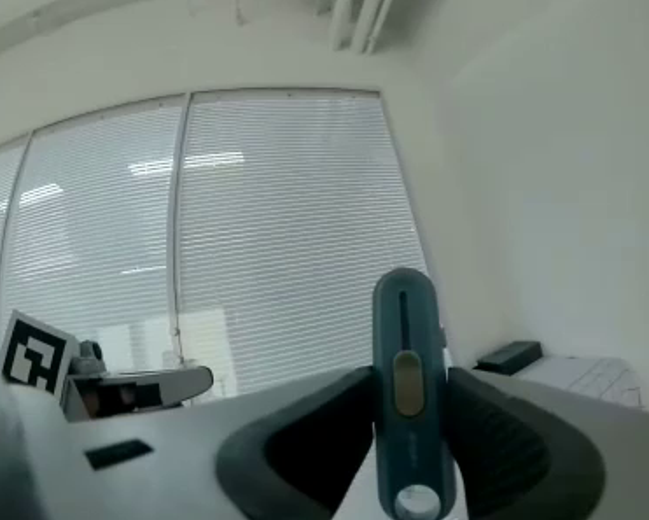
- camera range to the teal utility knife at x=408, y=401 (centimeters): 9
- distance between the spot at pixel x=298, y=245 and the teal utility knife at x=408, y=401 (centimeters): 108
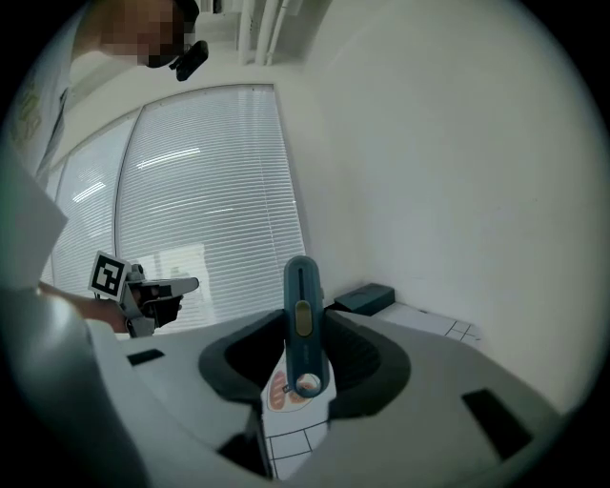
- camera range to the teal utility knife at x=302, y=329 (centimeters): 10
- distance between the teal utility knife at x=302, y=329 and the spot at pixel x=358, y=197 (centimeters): 71
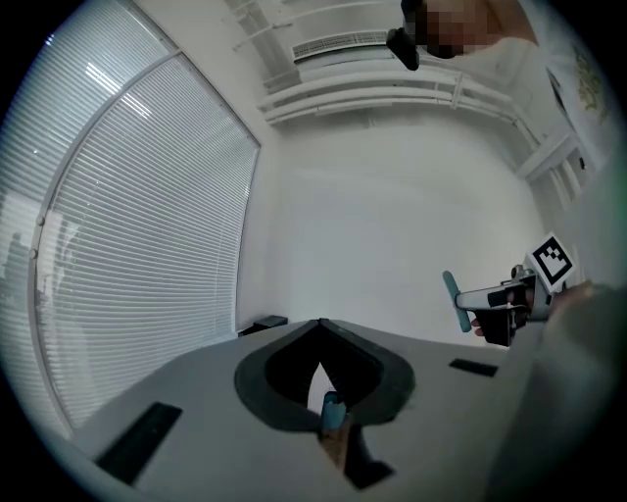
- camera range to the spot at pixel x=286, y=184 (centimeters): 137
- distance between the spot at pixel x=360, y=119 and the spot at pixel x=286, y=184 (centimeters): 115
